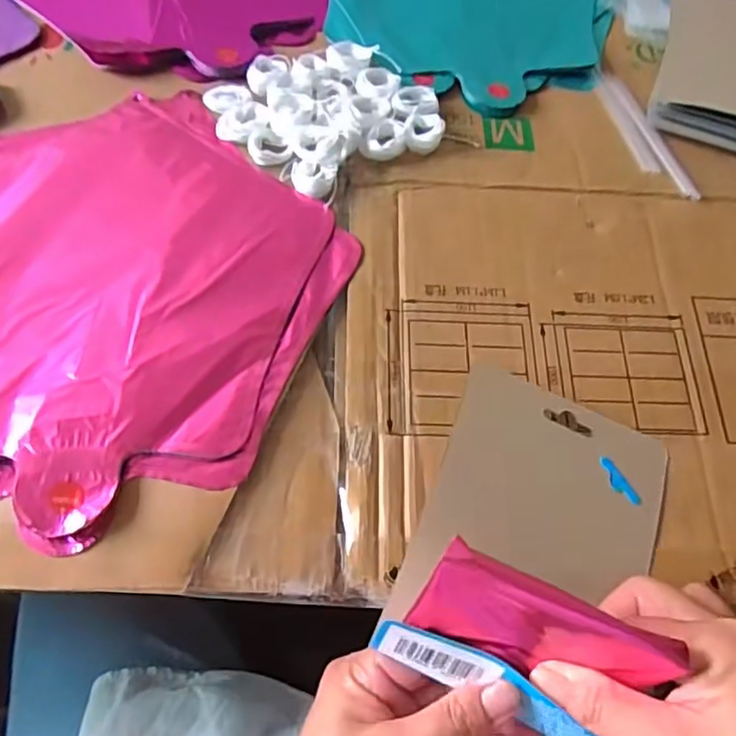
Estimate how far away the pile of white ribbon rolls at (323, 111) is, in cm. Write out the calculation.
Edges: (202, 102), (438, 102)
Actual span ≈ 15.4 cm
Apparent span = 438 - 202 = 236 px
Focal length ≈ 610 px
Depth = focal length · actual span / apparent span = 610 · 15.4 / 236 = 39.8 cm
